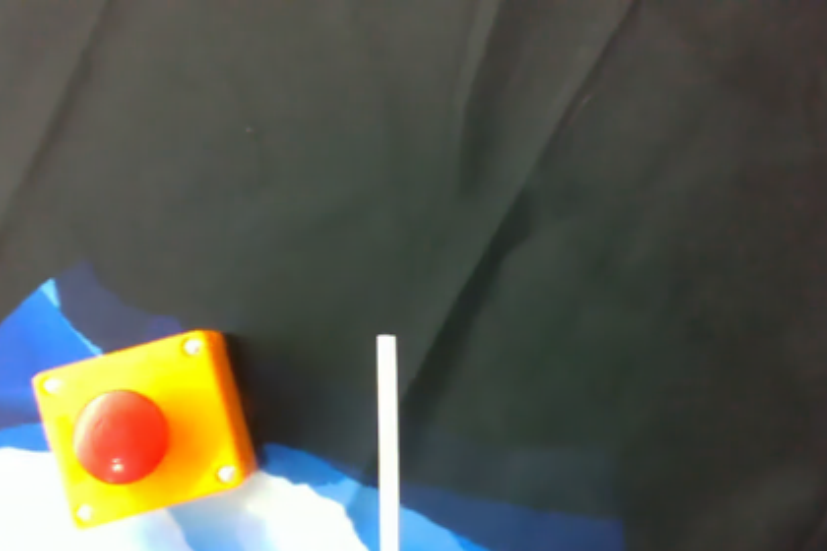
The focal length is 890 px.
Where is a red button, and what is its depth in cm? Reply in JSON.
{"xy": [121, 424], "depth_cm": 36.7}
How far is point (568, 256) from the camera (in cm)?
44.4
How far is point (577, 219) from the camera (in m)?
0.444
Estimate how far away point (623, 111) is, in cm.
44.3
